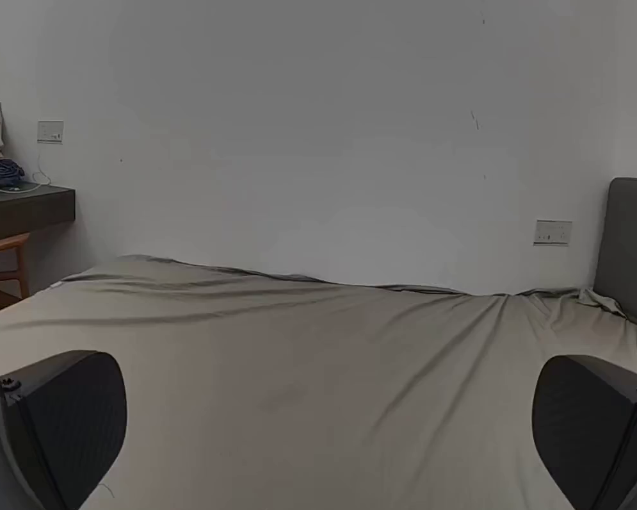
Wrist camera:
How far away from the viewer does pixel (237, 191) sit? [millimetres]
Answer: 1313
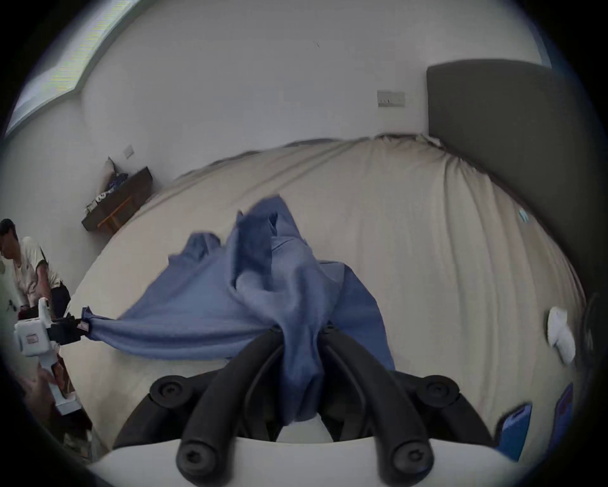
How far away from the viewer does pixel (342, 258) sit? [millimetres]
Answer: 290
